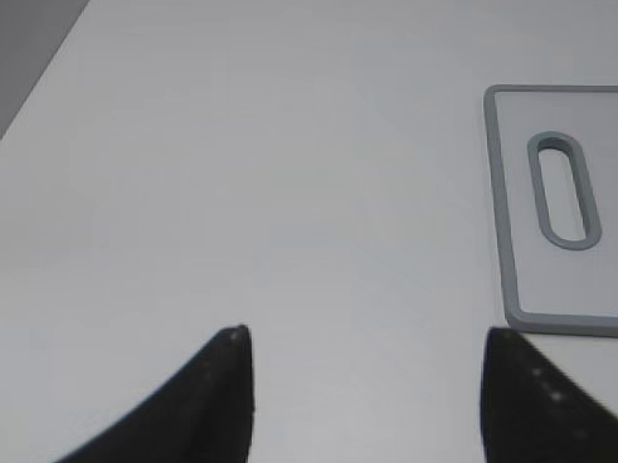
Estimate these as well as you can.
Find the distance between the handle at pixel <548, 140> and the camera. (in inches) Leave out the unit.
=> 18.7
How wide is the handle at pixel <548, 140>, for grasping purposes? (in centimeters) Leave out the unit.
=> 4.1
